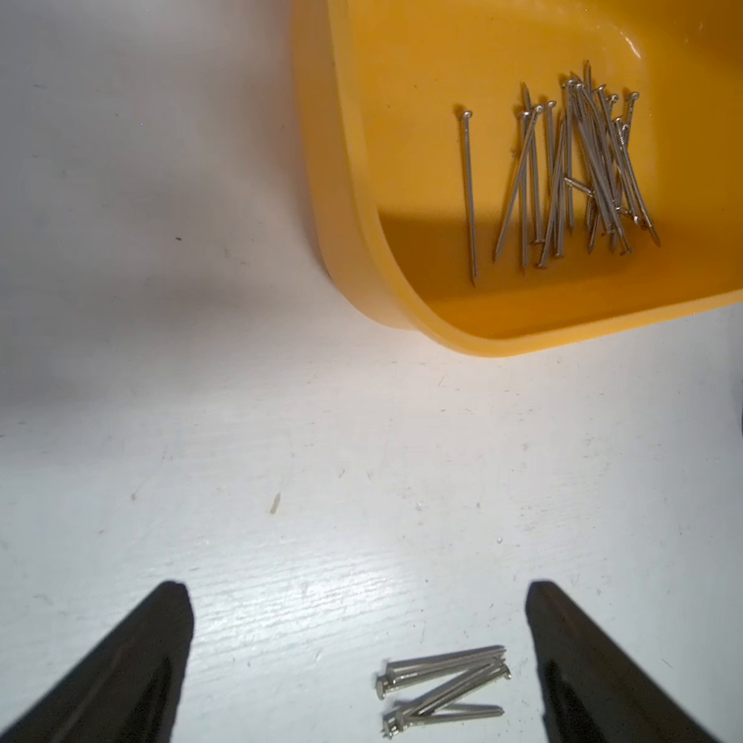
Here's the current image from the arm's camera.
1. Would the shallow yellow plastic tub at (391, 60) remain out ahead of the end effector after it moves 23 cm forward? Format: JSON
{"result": false}
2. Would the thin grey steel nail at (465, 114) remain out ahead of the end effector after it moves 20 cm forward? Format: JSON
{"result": false}
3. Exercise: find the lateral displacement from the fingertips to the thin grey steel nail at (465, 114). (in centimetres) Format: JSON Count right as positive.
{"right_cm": 4.8}
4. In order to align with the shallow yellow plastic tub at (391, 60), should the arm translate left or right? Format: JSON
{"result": "right"}
